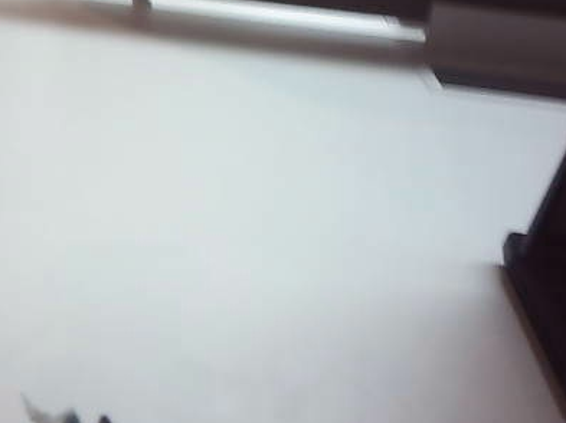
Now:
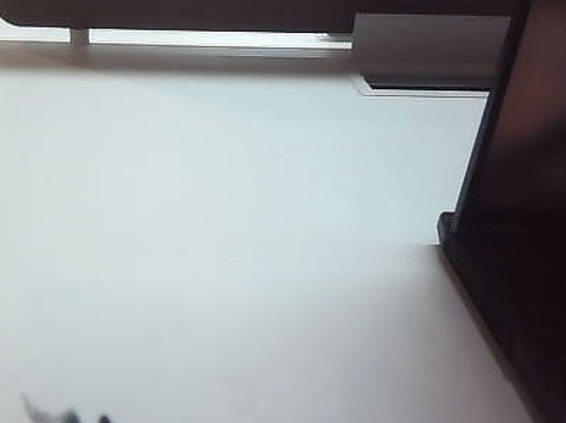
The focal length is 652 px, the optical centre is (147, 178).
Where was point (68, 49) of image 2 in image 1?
[129, 11]
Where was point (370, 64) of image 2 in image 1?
[444, 57]
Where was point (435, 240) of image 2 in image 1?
[498, 261]
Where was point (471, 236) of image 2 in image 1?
[541, 263]
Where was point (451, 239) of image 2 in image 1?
[518, 263]
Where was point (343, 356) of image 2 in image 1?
[393, 373]
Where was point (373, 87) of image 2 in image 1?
[444, 83]
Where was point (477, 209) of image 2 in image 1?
[551, 234]
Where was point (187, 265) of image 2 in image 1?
[237, 256]
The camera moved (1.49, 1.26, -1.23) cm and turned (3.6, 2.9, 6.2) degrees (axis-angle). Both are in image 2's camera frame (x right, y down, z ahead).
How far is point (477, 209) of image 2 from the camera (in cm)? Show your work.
Match in image 1: (551, 234)
Lens distortion: small
Without the rotation = (551, 234) rotated by (-3.6, -2.9, -6.2) degrees = (514, 232)
Parallax in x = 514 - 477 = 37 px
Pixels from centre = 514 - 147 = 367 px
Depth = (focal length * move right - pixels from centre * move ahead) / parallax = (652 * 1.49 - 367 * (-1.23)) / 37 = (971.48 - (-451.41)) / 37 = 1422.89 / 37 = 38.5 cm
